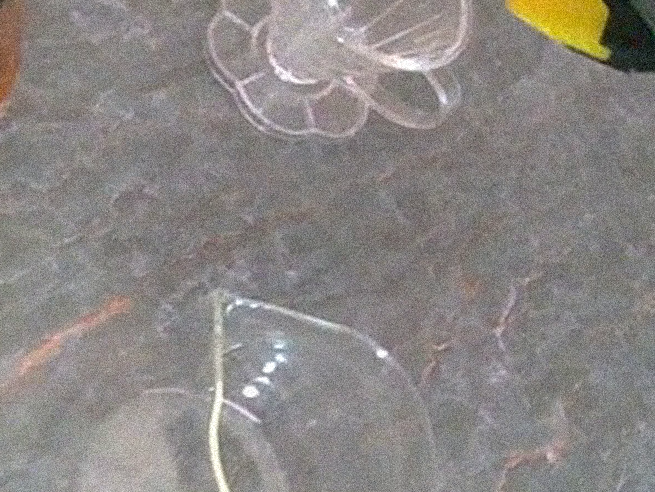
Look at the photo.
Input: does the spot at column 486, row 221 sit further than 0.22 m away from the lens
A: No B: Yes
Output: B
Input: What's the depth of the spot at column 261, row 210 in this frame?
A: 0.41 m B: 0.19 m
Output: A
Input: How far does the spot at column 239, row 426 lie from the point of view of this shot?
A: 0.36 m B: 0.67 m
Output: A
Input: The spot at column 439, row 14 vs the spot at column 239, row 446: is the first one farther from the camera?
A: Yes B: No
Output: A
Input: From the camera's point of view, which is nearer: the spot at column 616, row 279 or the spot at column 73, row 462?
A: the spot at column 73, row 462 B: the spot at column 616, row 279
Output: A
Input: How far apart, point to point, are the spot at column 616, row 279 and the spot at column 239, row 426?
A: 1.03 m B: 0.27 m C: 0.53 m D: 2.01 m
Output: B
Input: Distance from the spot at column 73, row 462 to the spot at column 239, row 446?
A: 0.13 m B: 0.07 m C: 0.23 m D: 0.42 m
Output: B
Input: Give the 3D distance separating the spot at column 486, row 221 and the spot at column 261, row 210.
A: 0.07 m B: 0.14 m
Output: B
